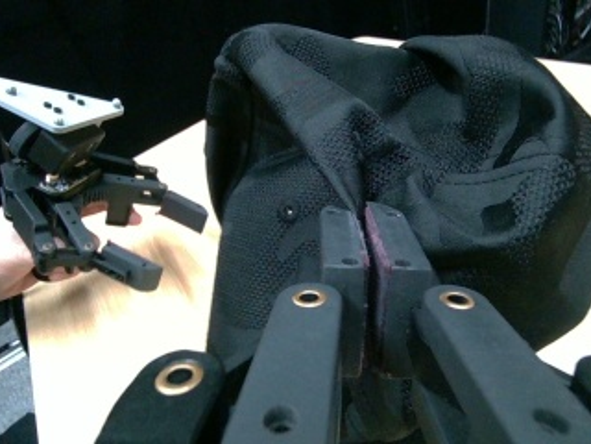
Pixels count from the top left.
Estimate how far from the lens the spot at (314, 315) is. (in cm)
Approximately 6.7 centimeters

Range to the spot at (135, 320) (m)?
Approximately 0.350 meters

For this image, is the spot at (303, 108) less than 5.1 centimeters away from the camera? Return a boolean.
False

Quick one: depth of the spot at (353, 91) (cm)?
Approximately 14.7 centimeters

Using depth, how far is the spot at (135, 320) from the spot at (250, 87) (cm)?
Approximately 27.1 centimeters

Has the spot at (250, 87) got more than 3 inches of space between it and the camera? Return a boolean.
True

